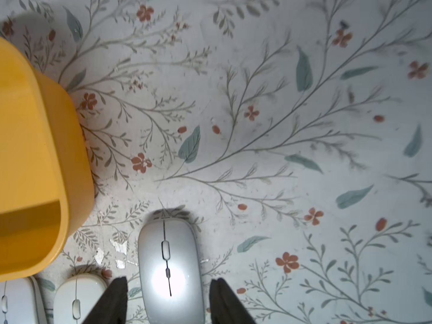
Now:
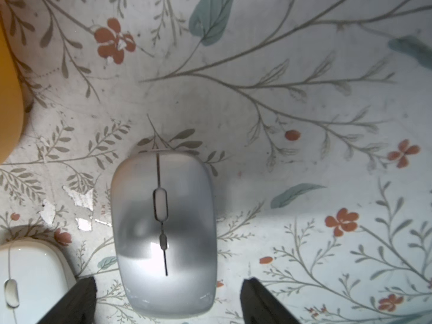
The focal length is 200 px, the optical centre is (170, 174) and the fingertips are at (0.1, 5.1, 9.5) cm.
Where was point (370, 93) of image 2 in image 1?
[282, 183]
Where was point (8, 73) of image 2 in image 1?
[90, 182]
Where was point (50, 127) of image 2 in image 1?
[105, 205]
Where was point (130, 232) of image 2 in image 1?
[149, 267]
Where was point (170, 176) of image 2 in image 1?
[171, 233]
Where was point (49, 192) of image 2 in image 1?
[101, 243]
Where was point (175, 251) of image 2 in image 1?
[175, 279]
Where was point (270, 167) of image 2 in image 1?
[232, 226]
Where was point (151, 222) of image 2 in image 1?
[160, 261]
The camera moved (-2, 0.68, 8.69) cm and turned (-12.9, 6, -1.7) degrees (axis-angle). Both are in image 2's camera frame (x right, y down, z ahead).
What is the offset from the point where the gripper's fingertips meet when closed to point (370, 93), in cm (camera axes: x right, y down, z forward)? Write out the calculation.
Same point in image 1: (282, 183)
Lens distortion: small
With the camera's turn undone = (282, 183) rotated by (12.9, -6, 1.7) degrees = (257, 141)
Parallax in x = 257 - 370 = -113 px
Pixels from centre = 257 - 170 = 87 px
Depth = (focal length × move right - pixels from centre × move ahead) / parallax = (200 × (-2) - 87 × 8.69) / (-113) = (-400 - 756.03) / (-113) = -1156.03 / (-113) = 10.2 cm
Right of the camera ≈ 10.3 cm
Down from the camera ≈ -3.9 cm
From the fingertips = (right, down, depth) - fingertips = (10.3, -3.9, 10.2) - (0.1, 5.1, 9.5) = (10.2, -9.0, 0.7) cm
Between the fingers? no
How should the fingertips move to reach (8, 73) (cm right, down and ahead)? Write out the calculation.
Same point in image 1: (90, 182)
Lens distortion: small, but non-square pixels can throw off triangulation
Depth ≈ 9.4 cm
Right of the camera ≈ -7.6 cm
Down from the camera ≈ -4.5 cm
From the fingertips = (right, down, depth) - fingertips = (-7.6, -4.5, 9.4) - (0.1, 5.1, 9.5) = (-7.7, -9.6, -0.1) cm
Between the fingers? no
